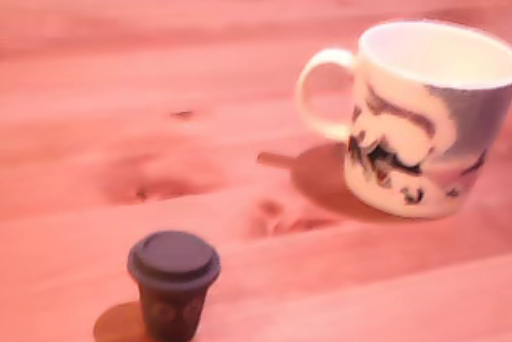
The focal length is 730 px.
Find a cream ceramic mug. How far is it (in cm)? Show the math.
Pixel: (401, 149)
Edges: (306, 64), (490, 146)
Span in pixels = √((490 - 306)² + (146 - 64)²) = 201 px
Real span ≈ 10.5 cm
Depth = focal length × real span / span in pixels = 730 × 10.5 / 201 = 38.1 cm
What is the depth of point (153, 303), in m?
0.29
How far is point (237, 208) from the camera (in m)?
0.39
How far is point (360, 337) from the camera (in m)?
0.32
